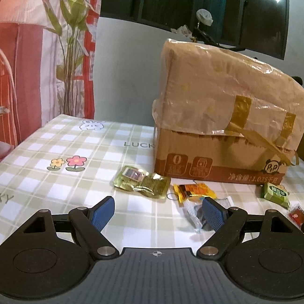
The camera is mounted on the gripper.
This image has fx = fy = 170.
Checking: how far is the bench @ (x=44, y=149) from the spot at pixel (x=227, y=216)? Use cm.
38.1
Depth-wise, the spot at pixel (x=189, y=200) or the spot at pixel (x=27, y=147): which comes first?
spot at pixel (x=189, y=200)
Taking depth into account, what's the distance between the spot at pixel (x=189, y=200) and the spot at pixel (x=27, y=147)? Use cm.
37.2
